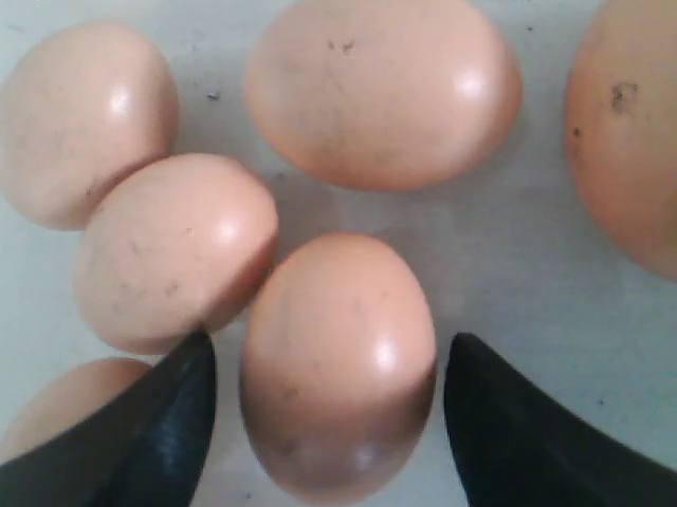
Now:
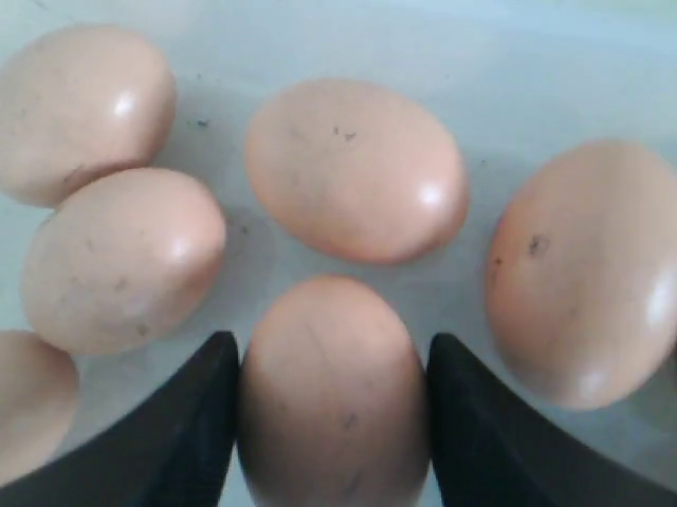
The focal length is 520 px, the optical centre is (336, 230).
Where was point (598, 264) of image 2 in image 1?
out of view
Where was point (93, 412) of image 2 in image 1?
hidden
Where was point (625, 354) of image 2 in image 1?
out of view
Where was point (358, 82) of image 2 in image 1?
out of view
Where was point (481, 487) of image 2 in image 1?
on the gripper
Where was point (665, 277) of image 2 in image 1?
out of view
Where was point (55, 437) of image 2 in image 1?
hidden
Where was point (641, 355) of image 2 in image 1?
out of view
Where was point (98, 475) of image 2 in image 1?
on the gripper
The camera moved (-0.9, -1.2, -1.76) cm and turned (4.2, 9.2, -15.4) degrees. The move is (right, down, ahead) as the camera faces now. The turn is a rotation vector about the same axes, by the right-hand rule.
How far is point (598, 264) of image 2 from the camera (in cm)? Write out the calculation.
Same point in image 1: out of view, so can't triangulate
Depth ≈ 9.7 cm
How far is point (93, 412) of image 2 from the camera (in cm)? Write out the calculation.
Same point in image 1: hidden, so can't triangulate
Depth ≈ 16.7 cm
